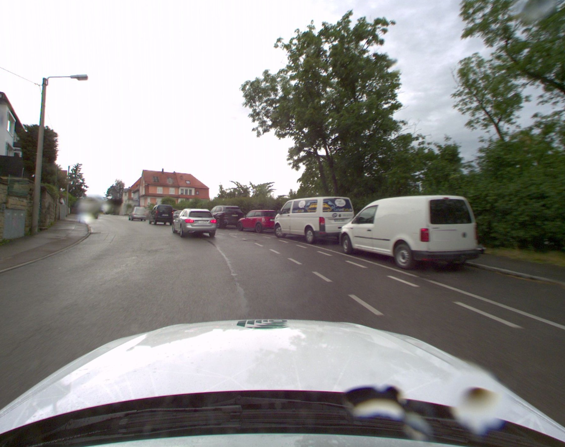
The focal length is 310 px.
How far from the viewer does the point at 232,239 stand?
1516 cm

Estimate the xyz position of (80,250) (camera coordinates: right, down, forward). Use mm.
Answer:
(-7734, 1024, 11211)

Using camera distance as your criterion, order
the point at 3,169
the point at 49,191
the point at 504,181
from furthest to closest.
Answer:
the point at 3,169
the point at 49,191
the point at 504,181

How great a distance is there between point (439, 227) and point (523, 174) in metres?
5.44

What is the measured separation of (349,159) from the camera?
58.8 feet

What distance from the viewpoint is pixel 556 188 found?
8746 mm

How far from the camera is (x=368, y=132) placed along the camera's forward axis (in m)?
18.0

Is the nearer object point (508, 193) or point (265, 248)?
point (508, 193)

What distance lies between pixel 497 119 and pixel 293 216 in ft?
57.6

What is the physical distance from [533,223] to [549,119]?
19413 mm

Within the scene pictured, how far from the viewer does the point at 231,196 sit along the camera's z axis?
3551cm

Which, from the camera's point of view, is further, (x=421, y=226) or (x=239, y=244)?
(x=239, y=244)

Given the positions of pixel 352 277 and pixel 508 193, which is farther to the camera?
pixel 508 193

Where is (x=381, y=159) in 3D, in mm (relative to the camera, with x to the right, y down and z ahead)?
(6163, -4004, 19880)

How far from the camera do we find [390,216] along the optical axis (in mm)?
8369

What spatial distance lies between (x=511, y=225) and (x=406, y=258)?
4.41m

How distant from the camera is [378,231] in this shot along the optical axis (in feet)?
28.9

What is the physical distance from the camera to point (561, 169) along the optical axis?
31.8 feet

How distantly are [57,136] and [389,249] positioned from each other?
88.1 ft

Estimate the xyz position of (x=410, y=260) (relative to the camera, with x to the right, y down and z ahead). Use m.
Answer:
(3.00, 0.84, 7.69)

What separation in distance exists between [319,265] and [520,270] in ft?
14.6

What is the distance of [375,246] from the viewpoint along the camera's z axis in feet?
29.4

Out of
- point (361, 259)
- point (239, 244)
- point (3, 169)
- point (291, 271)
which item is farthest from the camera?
point (3, 169)
